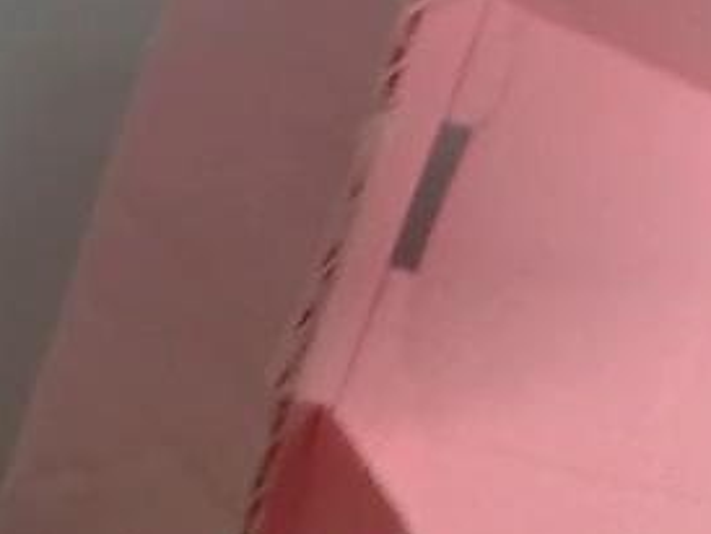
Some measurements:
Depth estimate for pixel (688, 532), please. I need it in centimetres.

about 17.5 cm

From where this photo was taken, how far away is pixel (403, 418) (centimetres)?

about 15.1 cm

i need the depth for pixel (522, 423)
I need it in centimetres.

about 15.9 cm

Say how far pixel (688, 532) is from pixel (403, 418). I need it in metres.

about 0.061 m

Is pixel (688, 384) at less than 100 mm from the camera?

no

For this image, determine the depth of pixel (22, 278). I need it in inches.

about 5.1 in

